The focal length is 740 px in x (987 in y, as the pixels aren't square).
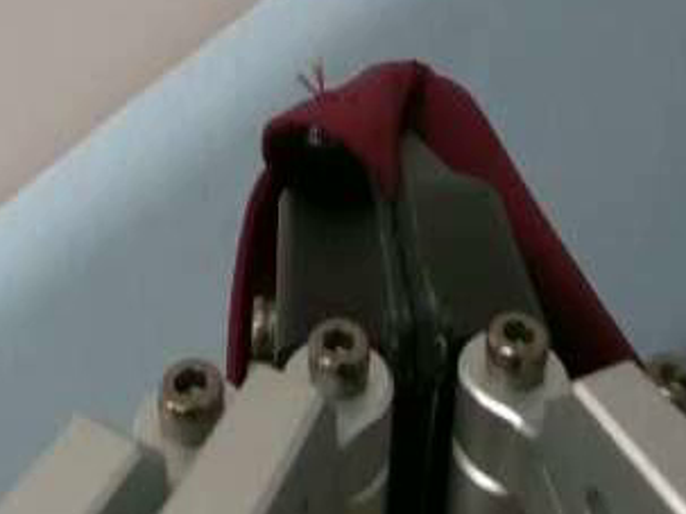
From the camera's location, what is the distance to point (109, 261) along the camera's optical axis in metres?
0.564

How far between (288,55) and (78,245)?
19.9cm

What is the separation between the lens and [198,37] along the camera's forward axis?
0.647 meters

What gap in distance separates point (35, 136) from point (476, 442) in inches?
24.83

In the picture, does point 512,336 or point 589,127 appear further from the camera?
point 589,127

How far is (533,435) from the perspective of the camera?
93 millimetres

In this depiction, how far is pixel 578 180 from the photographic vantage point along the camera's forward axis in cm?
59.8

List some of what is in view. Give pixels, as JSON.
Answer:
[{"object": "red fabric", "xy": [478, 155]}]

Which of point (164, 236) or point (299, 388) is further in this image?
point (164, 236)

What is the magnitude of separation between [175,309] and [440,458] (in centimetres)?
49.6

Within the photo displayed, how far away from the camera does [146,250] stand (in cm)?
56.4

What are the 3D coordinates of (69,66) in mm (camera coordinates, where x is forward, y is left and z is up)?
(630, 246, 127)

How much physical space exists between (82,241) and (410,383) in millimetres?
506

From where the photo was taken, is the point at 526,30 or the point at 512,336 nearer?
the point at 512,336

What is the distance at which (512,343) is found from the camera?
9.9cm

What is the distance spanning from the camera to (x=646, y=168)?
0.603m

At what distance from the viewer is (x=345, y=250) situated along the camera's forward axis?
11.7 centimetres

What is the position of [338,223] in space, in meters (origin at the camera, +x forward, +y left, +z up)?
(0.122, 0.001, 0.004)
